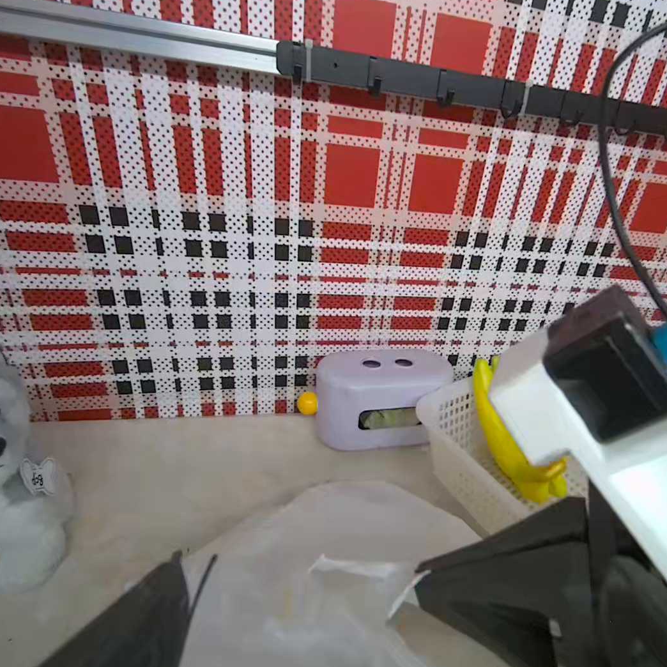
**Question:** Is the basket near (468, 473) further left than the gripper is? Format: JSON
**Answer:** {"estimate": false}

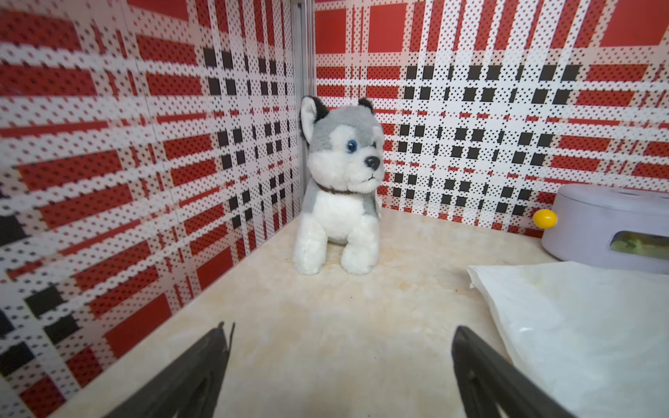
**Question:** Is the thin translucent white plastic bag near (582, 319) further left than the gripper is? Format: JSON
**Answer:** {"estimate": false}

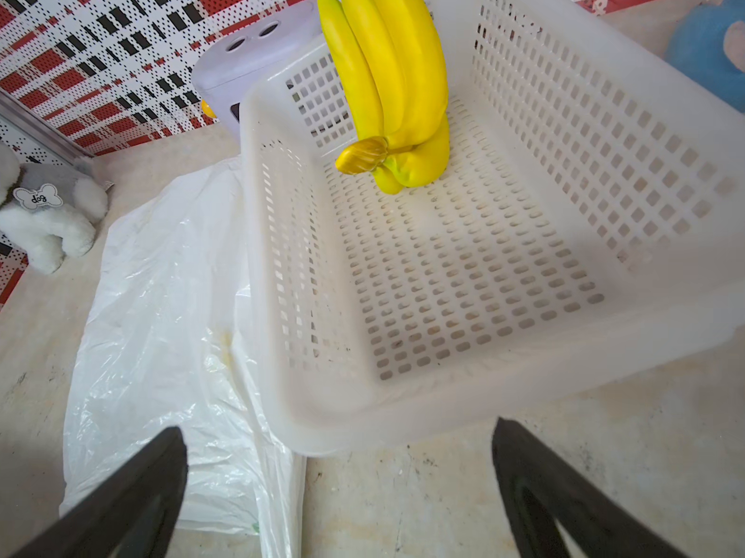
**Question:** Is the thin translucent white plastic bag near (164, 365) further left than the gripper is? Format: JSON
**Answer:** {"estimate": true}

